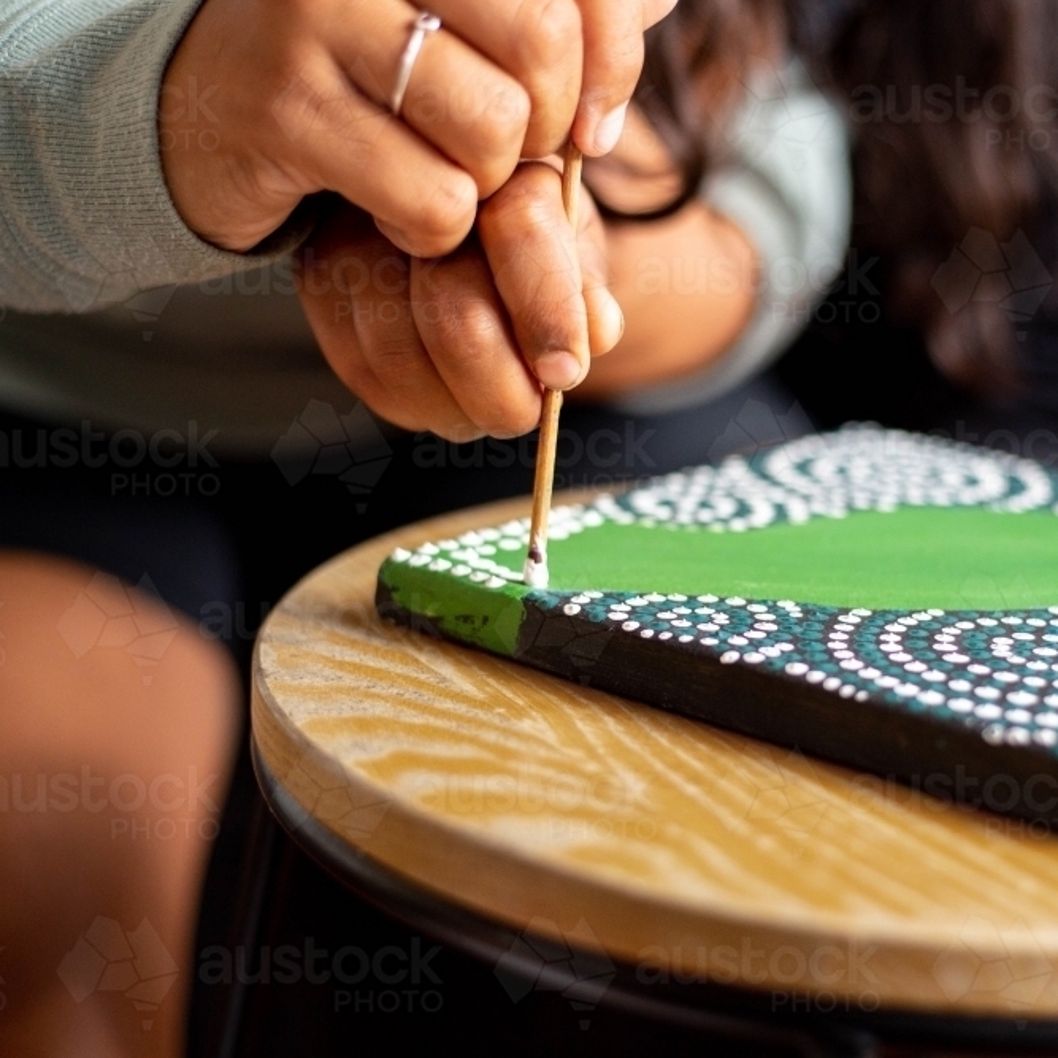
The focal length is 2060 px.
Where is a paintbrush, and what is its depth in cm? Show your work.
Position in the image: (549, 408)
Edge pixels: (533, 586), (571, 145)
Size in pixels = √((571 - 533)² + (586 - 145)²) = 443 px
Physical size ≈ 10.5 cm
Distance from the camera = focal length × physical size / size in pixels = 2060 × 10.5 / 443 = 48.8 cm
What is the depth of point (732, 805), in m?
0.422
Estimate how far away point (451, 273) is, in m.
0.488
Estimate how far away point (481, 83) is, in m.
0.451
